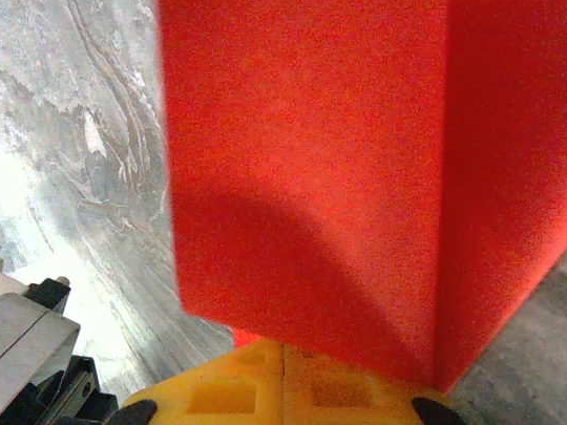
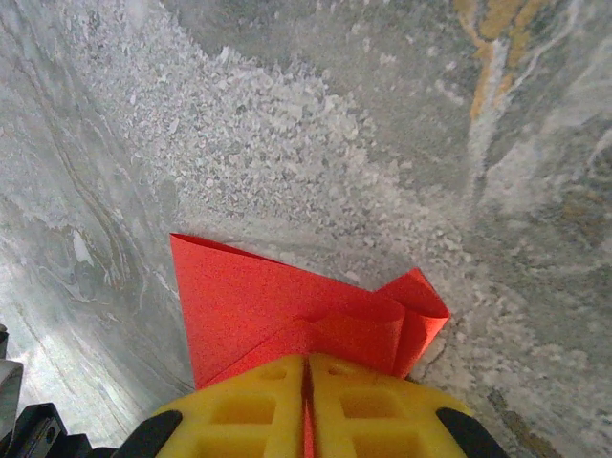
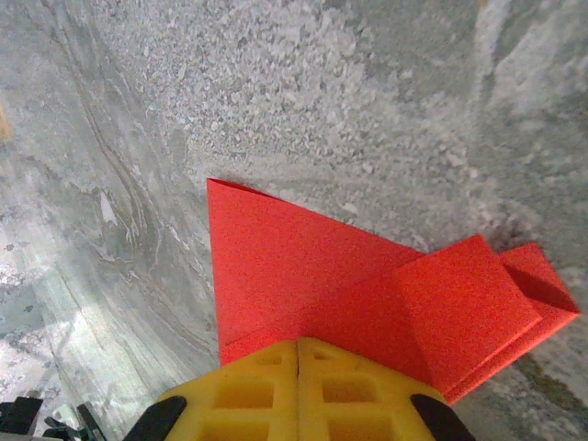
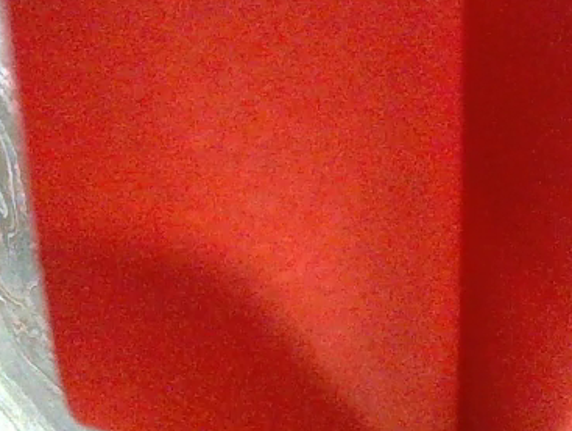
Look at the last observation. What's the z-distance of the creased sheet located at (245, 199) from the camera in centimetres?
6.9
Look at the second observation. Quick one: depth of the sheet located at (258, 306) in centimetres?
10.0
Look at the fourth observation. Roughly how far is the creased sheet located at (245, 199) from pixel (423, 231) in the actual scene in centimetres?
2.1
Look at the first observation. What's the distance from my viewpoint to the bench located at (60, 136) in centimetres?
20.0
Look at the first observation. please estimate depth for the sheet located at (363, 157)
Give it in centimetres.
5.6
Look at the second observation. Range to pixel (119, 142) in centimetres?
13.0
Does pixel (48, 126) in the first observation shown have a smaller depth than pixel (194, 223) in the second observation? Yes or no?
no
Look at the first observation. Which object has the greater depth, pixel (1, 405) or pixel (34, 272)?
pixel (34, 272)
